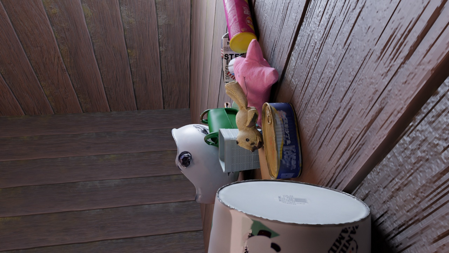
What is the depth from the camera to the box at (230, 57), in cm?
100.7
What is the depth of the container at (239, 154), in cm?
78.8
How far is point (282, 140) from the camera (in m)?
0.59
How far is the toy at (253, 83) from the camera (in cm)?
74.4
